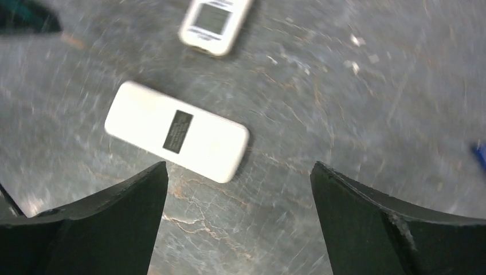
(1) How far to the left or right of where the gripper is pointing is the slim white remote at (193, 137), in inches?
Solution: Probably 1.6 inches left.
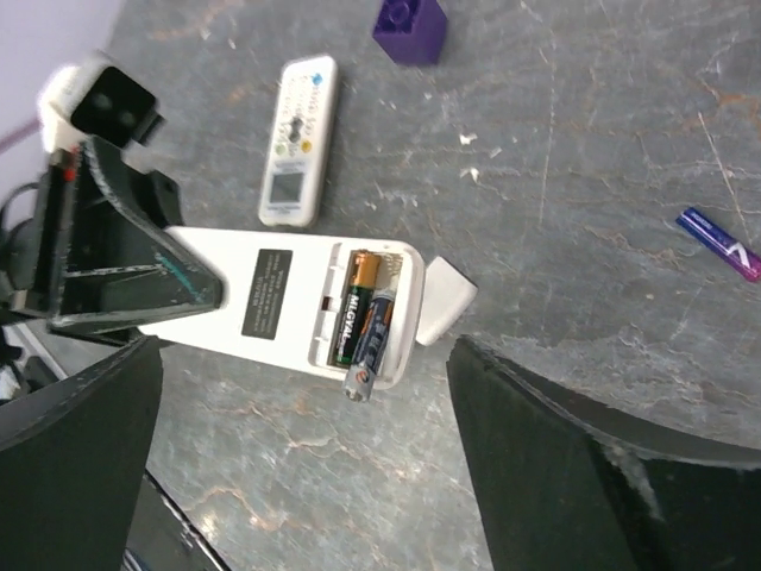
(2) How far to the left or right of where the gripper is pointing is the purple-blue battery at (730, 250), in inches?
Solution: Probably 7.8 inches right.
